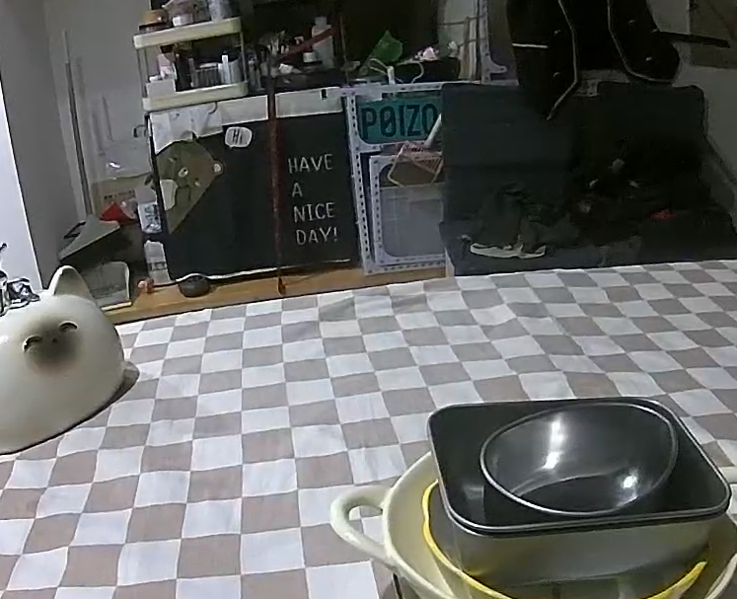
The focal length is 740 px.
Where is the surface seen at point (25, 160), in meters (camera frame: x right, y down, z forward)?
(-1.038, -0.466, 2.082)

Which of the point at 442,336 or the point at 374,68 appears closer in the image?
the point at 442,336

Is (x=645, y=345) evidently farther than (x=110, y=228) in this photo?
No

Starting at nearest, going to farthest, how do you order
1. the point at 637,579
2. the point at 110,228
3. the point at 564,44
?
the point at 637,579, the point at 564,44, the point at 110,228

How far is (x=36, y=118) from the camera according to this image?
7.166 ft

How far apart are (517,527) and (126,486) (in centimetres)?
31.1

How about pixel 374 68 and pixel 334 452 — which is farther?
pixel 374 68

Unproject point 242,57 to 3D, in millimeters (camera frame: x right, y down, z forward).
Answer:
(-377, -748, 2158)

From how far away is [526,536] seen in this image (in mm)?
291

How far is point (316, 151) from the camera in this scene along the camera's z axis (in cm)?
220.8

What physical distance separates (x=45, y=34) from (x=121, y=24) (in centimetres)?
26.3

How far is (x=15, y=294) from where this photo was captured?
574 mm

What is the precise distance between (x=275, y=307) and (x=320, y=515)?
367mm

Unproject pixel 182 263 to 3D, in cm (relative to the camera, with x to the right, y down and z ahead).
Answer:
(-58.9, -12.4, 231.4)

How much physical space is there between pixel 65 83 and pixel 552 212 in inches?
64.89

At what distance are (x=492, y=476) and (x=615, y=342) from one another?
378 mm

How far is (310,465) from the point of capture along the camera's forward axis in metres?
0.503

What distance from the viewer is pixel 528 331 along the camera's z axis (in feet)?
2.286

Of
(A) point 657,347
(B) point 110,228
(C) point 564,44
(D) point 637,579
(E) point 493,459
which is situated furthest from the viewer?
(B) point 110,228

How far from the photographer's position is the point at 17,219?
2.074 metres

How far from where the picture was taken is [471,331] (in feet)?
2.295

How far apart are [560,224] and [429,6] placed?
895 millimetres

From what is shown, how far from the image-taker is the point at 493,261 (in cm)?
189.3
